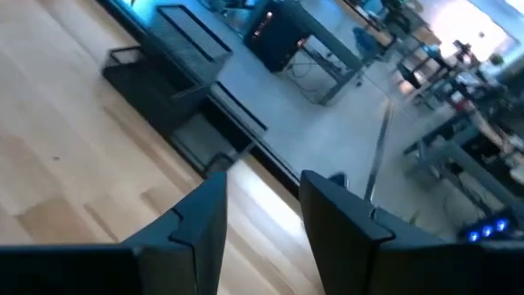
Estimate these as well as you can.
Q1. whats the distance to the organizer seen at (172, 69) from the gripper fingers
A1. approximately 32.5 cm

